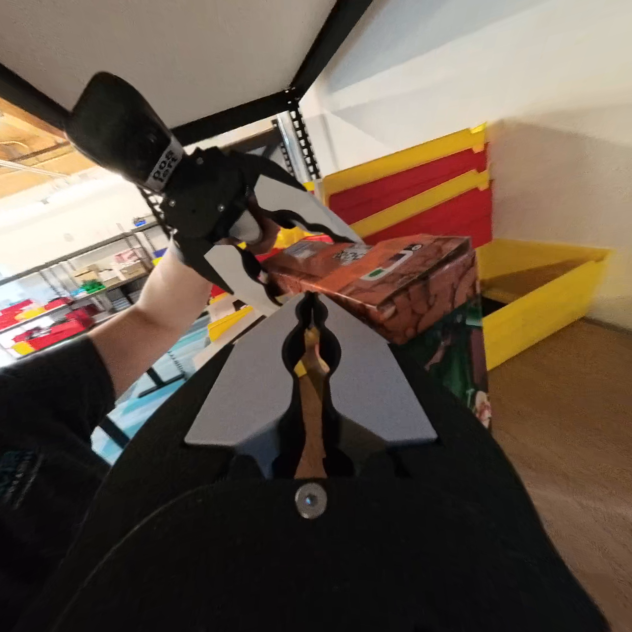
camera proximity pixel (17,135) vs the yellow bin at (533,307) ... yellow bin at (533,307)
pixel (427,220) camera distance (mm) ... 433
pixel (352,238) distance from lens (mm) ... 207
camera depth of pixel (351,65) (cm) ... 67.5
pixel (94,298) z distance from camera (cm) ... 481.3
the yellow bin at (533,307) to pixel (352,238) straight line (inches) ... 11.6
